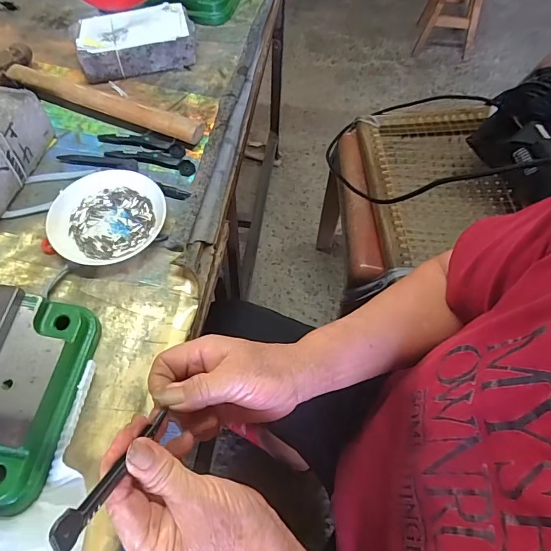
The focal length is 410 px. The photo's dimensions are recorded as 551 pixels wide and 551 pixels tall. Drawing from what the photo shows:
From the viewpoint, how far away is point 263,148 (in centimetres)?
122.0

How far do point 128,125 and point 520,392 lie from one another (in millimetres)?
472

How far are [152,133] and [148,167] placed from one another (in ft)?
0.157

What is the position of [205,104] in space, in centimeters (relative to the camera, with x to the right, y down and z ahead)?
(-9.0, -21.8, 52.0)

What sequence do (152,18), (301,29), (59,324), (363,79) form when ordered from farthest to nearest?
(301,29), (363,79), (152,18), (59,324)

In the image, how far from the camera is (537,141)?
57.3 cm

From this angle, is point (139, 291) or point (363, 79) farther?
point (363, 79)

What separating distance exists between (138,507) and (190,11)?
635mm

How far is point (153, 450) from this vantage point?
0.235 m

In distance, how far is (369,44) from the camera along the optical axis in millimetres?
1398

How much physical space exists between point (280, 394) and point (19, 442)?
0.616 ft

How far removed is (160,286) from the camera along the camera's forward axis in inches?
15.16

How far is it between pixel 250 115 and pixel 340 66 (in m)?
0.992

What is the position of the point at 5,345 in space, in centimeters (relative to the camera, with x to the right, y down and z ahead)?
(-21.5, 5.6, 31.2)

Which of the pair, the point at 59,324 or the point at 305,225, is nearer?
the point at 59,324

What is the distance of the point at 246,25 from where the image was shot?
611 mm

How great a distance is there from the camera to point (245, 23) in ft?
2.021

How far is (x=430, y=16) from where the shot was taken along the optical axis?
1.272 metres

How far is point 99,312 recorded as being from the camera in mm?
373

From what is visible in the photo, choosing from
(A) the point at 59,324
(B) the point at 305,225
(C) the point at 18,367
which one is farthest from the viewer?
(B) the point at 305,225

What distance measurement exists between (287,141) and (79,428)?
1070mm

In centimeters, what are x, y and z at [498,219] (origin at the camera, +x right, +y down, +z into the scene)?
(18.2, -4.6, 36.0)

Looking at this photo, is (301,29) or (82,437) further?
(301,29)
